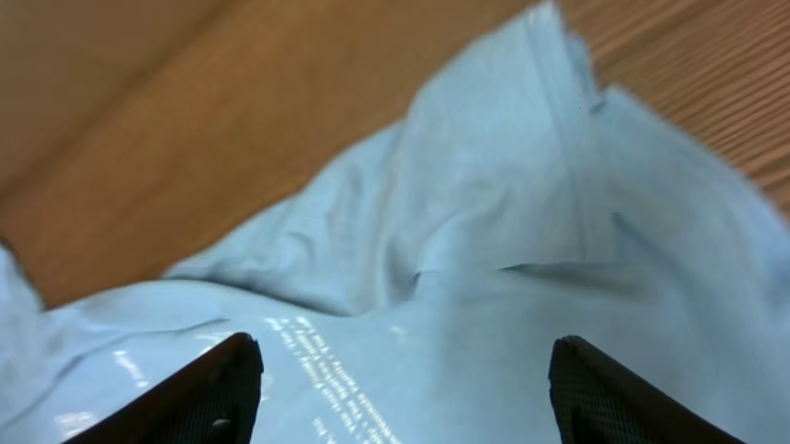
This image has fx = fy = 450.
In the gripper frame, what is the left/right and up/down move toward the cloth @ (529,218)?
Right by 6.7 cm; down by 4.2 cm

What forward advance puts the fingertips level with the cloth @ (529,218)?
Approx. 14.4 cm

